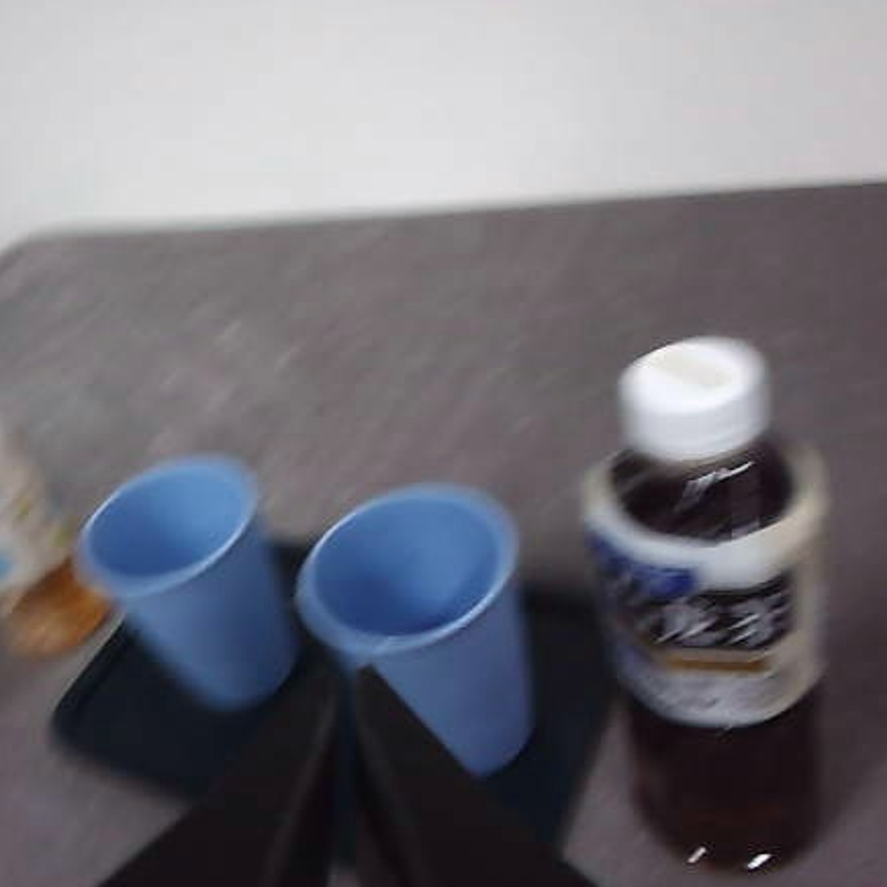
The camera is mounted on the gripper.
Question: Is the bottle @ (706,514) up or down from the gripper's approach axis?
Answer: Down.

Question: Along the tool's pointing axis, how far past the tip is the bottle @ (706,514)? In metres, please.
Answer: About 0.115 meters.

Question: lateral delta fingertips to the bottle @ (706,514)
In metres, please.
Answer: Right: 0.094 meters.

